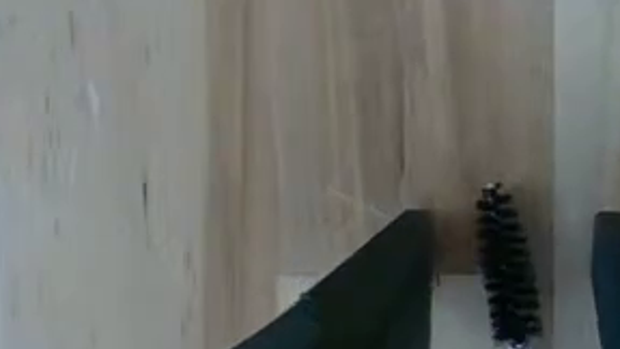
Q1. How much distance separates the camera from the slim spoolie brush at x=511, y=317?
a. 41 millimetres
b. 89 millimetres
c. 61 millimetres
d. 28 millimetres
A1. b

Q2. From this vantage point, how far off is the surface at x=229, y=65?
a. 43 millimetres
b. 435 millimetres
c. 93 millimetres
d. 201 millimetres
A2. c

Q3. Compute the depth of the surface at x=403, y=98 in camera coordinates.
a. 166 millimetres
b. 48 millimetres
c. 89 millimetres
A3. c

Q4. Range to the surface at x=274, y=203?
a. 96 millimetres
b. 53 millimetres
A4. a

